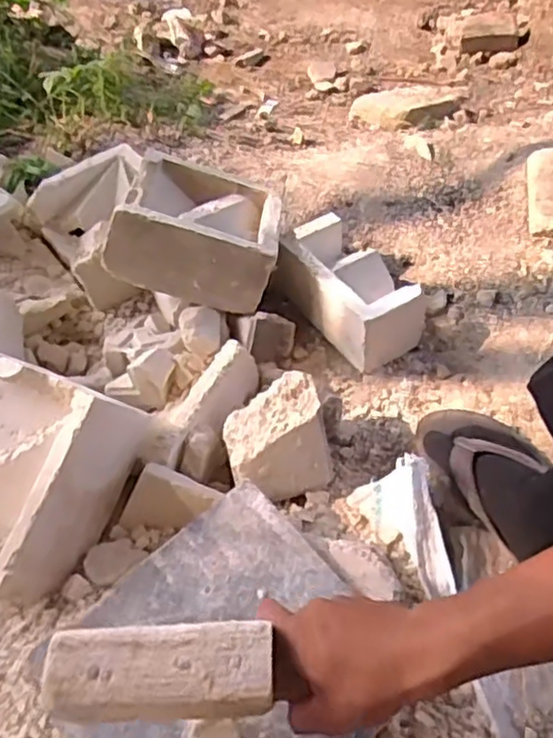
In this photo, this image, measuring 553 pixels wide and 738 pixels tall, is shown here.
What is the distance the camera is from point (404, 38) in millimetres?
1939

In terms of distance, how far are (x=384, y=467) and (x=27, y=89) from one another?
1057 millimetres

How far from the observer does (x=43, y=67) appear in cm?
137.3

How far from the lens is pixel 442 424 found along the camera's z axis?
78.9cm

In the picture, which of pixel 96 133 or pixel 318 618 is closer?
pixel 318 618

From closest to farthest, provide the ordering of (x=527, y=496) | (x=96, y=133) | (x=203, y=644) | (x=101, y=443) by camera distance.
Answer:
(x=203, y=644)
(x=527, y=496)
(x=101, y=443)
(x=96, y=133)

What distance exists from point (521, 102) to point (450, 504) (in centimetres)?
126.5

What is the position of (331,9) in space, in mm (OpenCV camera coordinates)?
(183, -1194, 2132)

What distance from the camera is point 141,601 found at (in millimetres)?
654

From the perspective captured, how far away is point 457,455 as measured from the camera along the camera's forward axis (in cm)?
72.1

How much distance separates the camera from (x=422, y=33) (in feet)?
6.454

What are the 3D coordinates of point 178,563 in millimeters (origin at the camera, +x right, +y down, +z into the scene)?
(-88, 177, 676)

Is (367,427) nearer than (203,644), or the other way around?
(203,644)

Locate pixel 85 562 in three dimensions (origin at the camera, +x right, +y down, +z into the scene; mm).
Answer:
(-187, 189, 737)

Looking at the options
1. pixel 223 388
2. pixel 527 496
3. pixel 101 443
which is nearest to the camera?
pixel 527 496

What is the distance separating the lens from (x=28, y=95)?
1.332 m

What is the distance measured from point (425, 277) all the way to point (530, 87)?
1013 millimetres

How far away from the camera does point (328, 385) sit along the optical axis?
886mm

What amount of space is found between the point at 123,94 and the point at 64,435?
86.6 cm

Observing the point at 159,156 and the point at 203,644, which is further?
the point at 159,156

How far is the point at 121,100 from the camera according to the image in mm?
1307

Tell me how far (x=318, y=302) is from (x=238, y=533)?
1.061 ft

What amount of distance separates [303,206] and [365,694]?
783 mm
